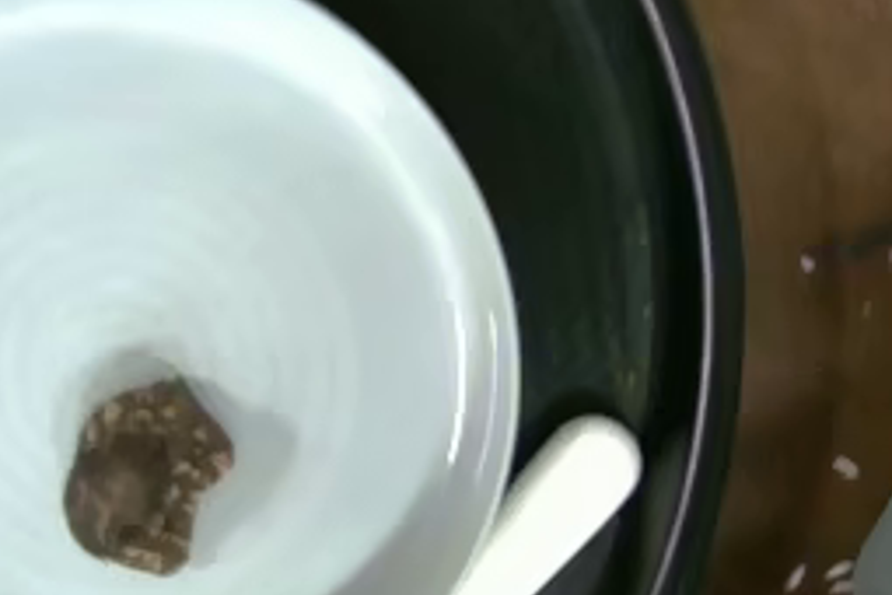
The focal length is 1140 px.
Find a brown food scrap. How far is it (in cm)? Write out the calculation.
Position in the image: (155, 453)
Edges: (105, 557), (185, 385)
Size in pixels = √((185 - 105)² + (557 - 385)²) = 190 px
Physical size ≈ 4.3 cm
Distance from the camera = focal length × physical size / size in pixels = 1140 × 4.3 / 190 = 25.8 cm
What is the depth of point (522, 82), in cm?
26.0
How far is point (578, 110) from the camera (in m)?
0.260
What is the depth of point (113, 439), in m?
0.255
